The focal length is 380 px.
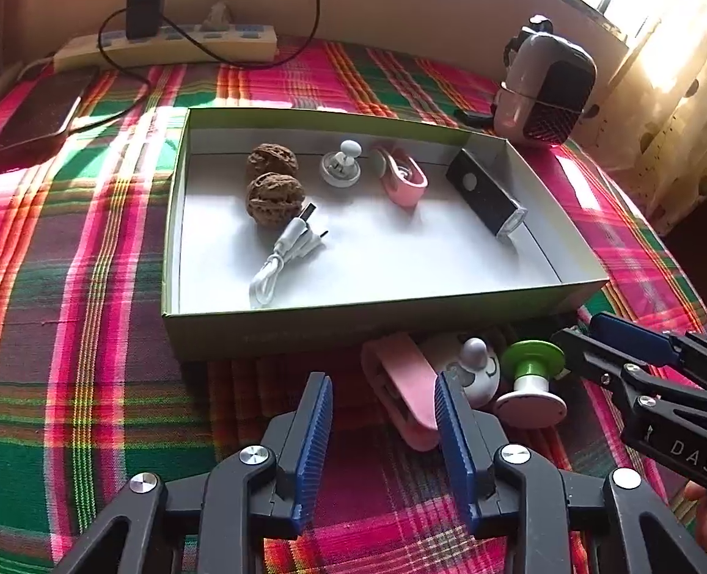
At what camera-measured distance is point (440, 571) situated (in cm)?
11.3

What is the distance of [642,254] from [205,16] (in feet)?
1.955

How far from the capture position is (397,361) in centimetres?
14.4

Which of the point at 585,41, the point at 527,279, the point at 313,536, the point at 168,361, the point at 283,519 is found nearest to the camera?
the point at 283,519

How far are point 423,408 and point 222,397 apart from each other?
0.078m

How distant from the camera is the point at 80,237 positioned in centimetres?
16.5

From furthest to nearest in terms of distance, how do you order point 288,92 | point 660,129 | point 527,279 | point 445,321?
1. point 660,129
2. point 288,92
3. point 527,279
4. point 445,321

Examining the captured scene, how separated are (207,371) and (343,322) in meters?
0.060

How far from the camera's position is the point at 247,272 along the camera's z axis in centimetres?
17.6

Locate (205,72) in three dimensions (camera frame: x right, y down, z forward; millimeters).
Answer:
(-148, -207, 304)

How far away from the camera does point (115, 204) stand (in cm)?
18.2

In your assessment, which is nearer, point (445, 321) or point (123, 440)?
point (123, 440)

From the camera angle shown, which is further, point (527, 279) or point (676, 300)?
point (676, 300)

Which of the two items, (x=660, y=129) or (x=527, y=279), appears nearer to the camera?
(x=527, y=279)

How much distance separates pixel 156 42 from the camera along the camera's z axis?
0.946 feet

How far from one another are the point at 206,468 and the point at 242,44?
38.2 centimetres

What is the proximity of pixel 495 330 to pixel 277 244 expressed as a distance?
123 mm

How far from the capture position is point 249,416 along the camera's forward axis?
0.137 m

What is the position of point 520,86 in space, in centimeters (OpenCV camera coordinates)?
(16.1, -19.9, 30.7)

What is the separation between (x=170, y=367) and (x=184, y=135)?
0.411 feet

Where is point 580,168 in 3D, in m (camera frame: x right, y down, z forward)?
(0.286, -0.152, 0.399)

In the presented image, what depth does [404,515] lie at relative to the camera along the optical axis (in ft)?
0.414

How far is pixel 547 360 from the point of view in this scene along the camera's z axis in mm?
157
